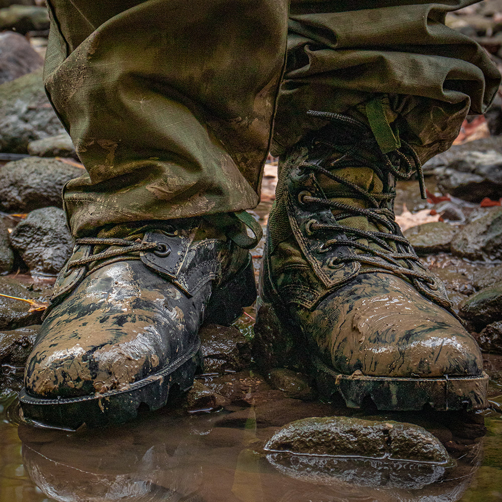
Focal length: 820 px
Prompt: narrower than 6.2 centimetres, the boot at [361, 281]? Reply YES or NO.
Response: NO.

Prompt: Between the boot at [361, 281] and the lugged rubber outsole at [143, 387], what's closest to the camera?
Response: The lugged rubber outsole.

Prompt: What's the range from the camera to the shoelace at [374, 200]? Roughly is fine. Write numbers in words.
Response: Sixty centimetres.

